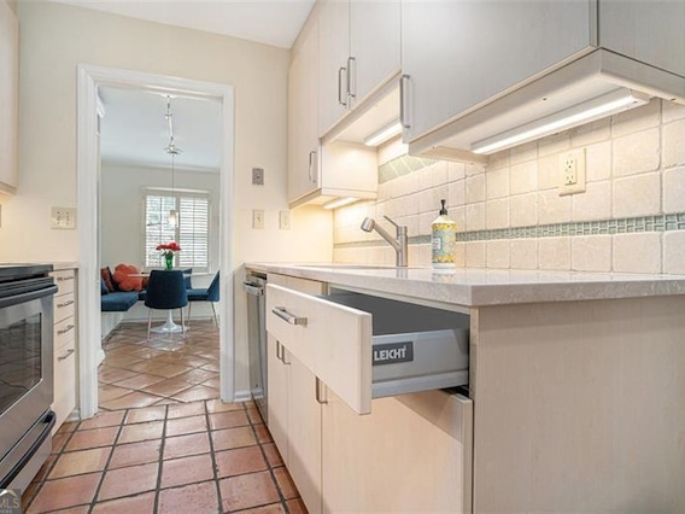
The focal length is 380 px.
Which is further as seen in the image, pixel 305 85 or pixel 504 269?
pixel 305 85

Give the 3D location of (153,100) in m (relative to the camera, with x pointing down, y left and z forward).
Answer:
(-1.38, 1.67, 3.35)

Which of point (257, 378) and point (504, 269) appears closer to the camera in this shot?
point (504, 269)

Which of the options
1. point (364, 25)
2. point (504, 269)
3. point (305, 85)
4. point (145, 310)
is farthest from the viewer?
point (145, 310)

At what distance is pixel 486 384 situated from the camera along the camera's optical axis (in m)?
0.59

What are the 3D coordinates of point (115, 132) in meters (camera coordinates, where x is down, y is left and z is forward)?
(-1.38, 2.52, 4.17)

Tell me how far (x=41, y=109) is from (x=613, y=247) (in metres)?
2.73

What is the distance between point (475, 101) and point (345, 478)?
1.01 meters

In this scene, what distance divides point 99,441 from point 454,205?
2033 mm

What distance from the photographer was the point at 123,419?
2.15 metres

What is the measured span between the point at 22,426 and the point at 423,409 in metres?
1.55

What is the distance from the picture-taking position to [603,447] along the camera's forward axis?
0.69m

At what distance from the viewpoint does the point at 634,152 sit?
0.97 metres

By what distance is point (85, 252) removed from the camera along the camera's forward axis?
2.16 m

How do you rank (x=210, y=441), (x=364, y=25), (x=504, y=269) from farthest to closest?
(x=210, y=441) → (x=364, y=25) → (x=504, y=269)

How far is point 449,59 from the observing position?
107cm

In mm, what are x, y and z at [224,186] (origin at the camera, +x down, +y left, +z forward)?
(-458, 764, 2465)

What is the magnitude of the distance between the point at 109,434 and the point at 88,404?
0.32m

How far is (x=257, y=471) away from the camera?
1635 mm

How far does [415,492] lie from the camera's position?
2.25 ft

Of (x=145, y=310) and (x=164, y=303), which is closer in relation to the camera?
(x=164, y=303)

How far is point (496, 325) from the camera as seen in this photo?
0.59m

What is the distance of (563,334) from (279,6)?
7.51ft
